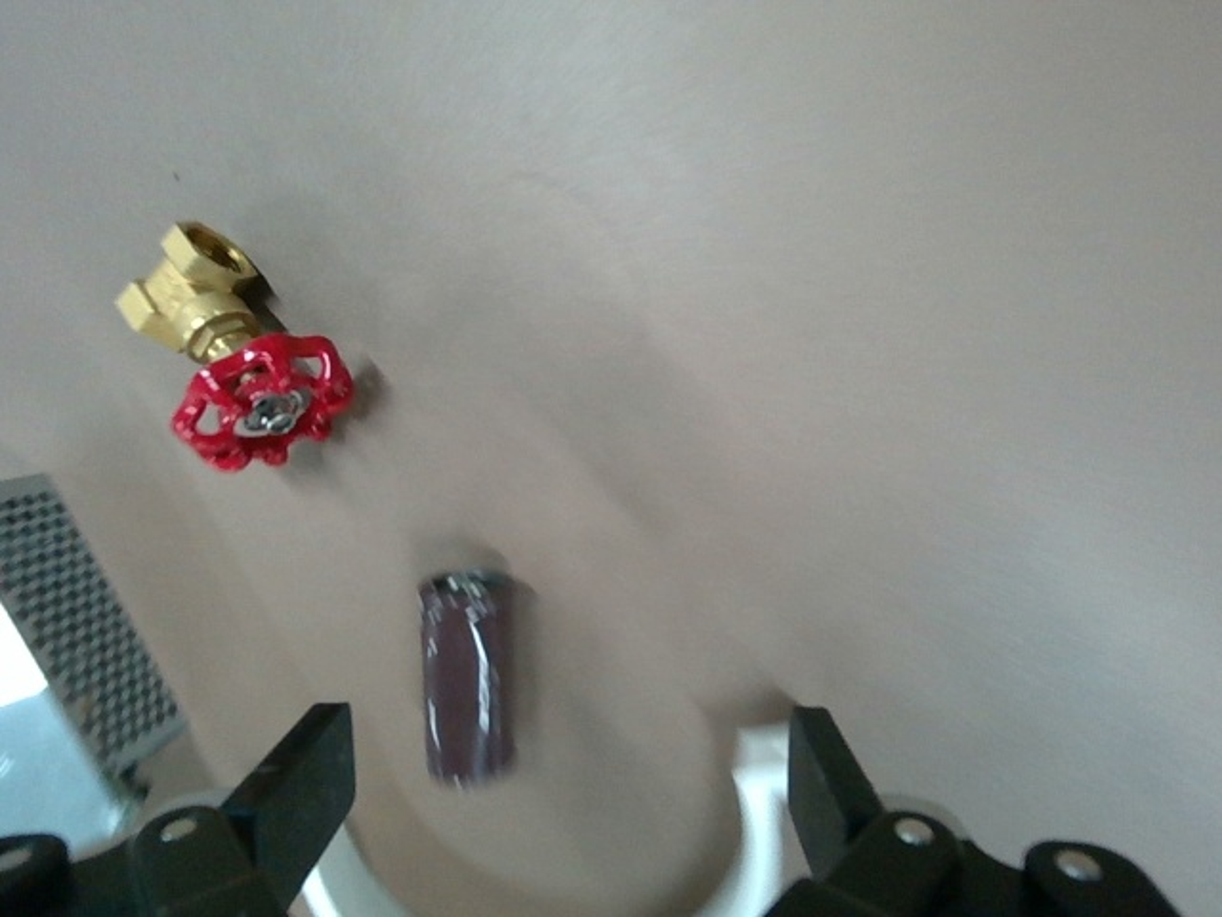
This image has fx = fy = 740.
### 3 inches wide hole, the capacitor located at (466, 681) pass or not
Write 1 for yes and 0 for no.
1

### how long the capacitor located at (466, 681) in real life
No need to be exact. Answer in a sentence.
From one end to the other, the capacitor located at (466, 681) is roughly 3 inches.

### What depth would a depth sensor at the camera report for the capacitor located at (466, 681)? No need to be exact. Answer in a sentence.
The camera sees the capacitor located at (466, 681) at a depth of 9 inches.

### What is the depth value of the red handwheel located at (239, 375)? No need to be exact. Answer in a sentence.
The camera's distance to the red handwheel located at (239, 375) comes out to 8 inches.

